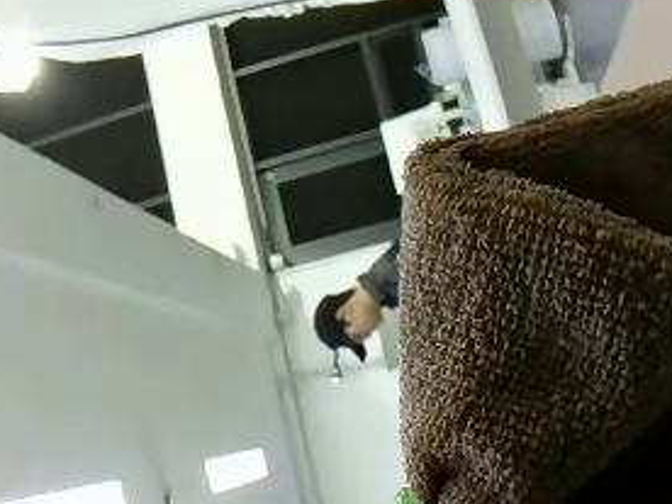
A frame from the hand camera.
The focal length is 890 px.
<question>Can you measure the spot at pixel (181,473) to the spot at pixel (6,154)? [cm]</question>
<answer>164.4 cm.</answer>
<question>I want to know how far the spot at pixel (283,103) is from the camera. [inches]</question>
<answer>238.1 in.</answer>
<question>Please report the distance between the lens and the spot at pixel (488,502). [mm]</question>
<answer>111 mm.</answer>
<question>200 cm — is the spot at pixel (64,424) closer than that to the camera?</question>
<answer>No.</answer>
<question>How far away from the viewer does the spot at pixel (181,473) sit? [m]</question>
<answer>3.909 m.</answer>
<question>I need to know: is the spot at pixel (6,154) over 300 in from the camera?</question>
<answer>No.</answer>
